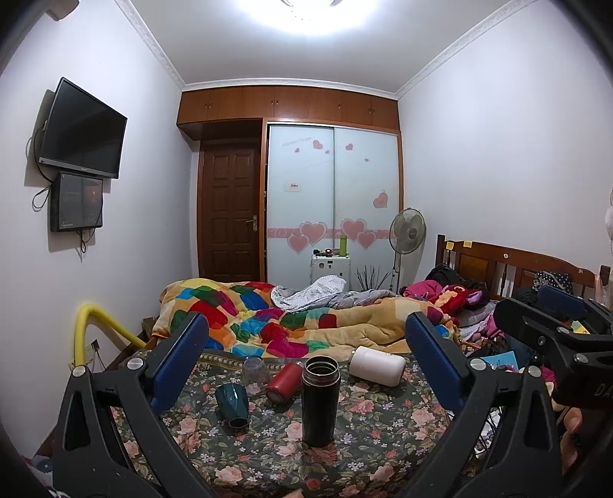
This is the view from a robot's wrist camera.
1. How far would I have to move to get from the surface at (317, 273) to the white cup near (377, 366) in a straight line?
Close to 163.6 cm.
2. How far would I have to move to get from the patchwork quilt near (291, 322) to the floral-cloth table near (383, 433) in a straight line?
Close to 72.1 cm.
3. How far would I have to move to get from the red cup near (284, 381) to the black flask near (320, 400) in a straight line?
Close to 18.9 cm.
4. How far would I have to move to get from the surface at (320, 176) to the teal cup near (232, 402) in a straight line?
Close to 225.8 cm.
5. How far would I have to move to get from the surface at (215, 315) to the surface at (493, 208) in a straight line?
Close to 169.5 cm.
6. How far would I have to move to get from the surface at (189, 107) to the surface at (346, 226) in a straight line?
Close to 222.1 cm.
